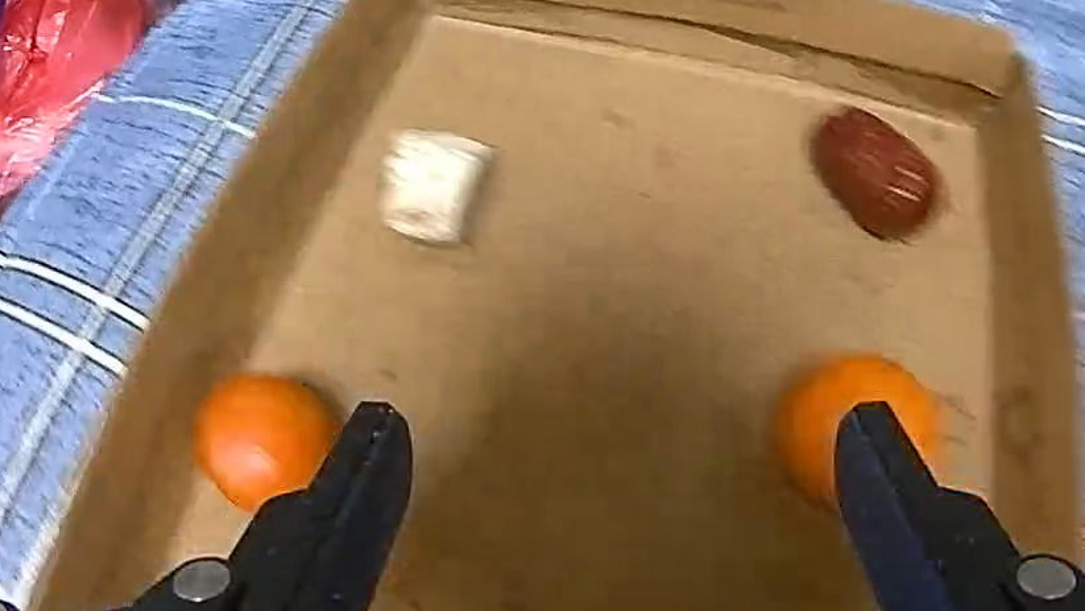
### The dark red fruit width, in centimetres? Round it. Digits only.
3

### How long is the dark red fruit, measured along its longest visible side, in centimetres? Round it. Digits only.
4

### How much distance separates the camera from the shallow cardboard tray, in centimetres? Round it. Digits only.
19

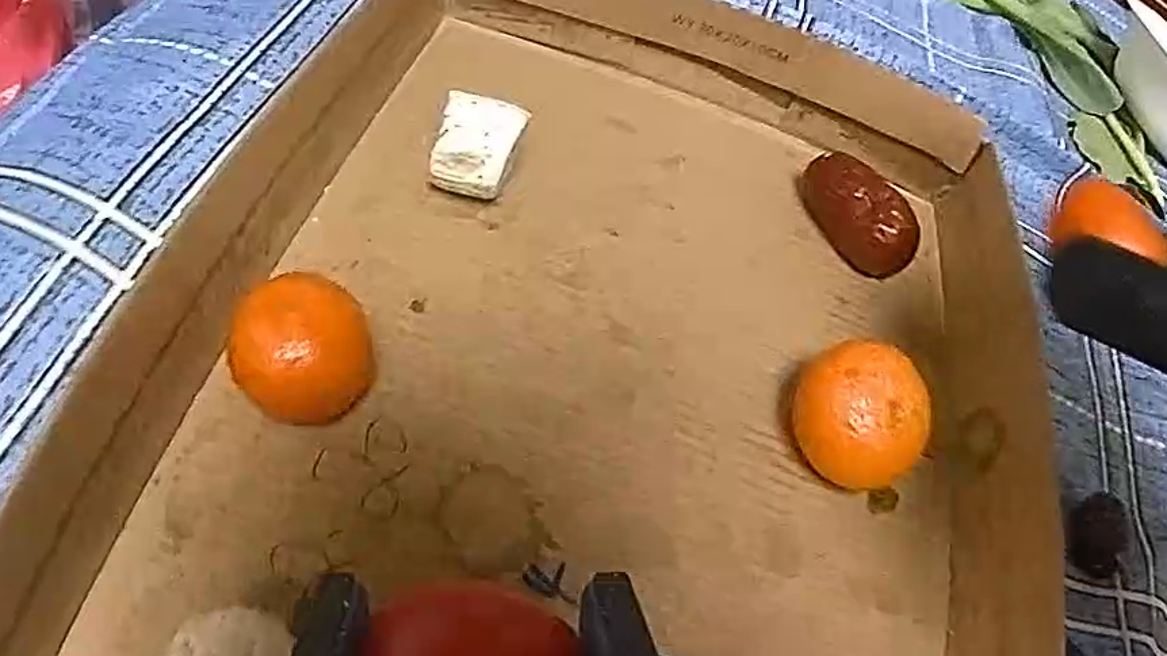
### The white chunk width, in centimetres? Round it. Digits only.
2

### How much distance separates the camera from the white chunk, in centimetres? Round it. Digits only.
21

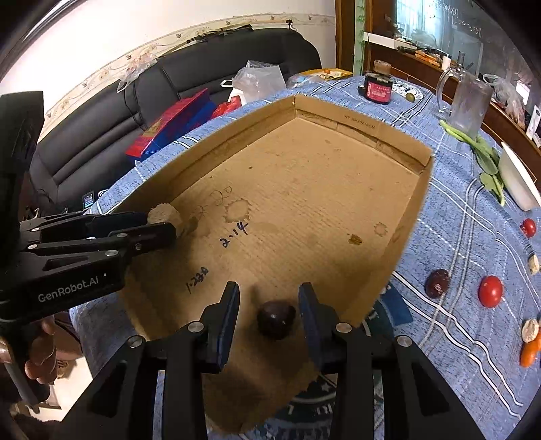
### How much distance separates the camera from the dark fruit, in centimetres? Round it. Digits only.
12

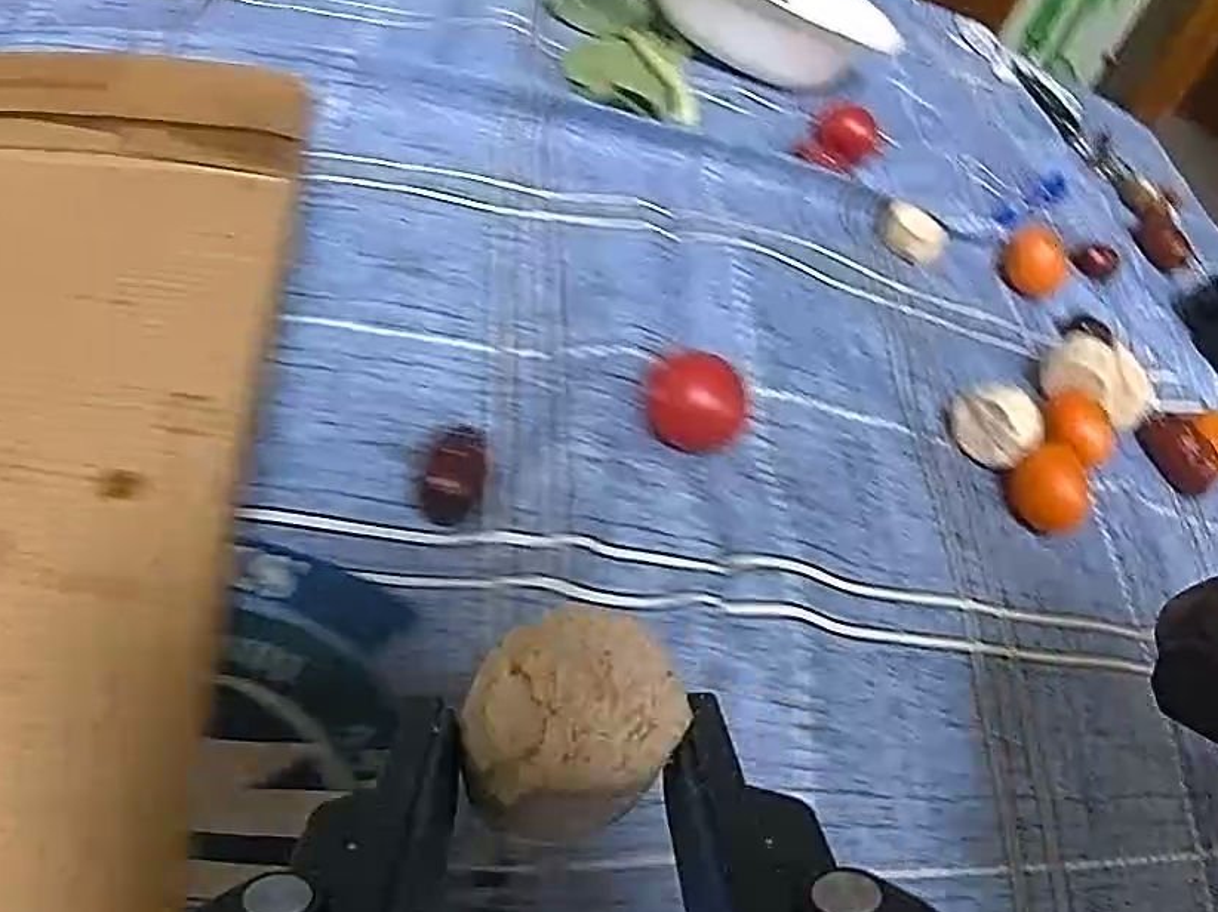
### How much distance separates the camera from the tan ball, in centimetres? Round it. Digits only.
10

